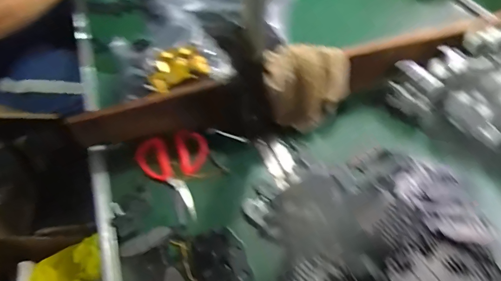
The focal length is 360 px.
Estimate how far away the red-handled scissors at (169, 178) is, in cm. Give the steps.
Edge pixels: (192, 131), (192, 220)
True size across the view ≈ 14.5 cm
Apparent size = 220 - 131 = 89 px
Distance from the camera = focal length · true size / apparent size = 360 · 14.5 / 89 = 58.7 cm
